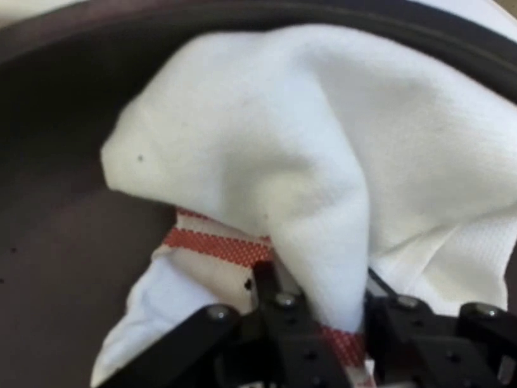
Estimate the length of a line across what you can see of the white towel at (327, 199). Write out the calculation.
Actual span ≈ 8.9 cm
Edge pixels: (295, 27), (353, 332)
Span in the image = √((353 - 295)² + (332 - 27)²) = 310 px
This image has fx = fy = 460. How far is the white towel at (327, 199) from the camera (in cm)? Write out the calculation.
Distance = focal length × actual span / span in the image = 460 × 8.9 / 310 = 13.2 cm
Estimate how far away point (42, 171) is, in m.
0.16
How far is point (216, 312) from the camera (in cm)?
11.8
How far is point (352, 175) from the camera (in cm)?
13.3
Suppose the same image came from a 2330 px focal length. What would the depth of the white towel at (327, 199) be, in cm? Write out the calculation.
Distance = focal length × actual span / span in the image = 2330 × 8.9 / 310 = 66.9 cm
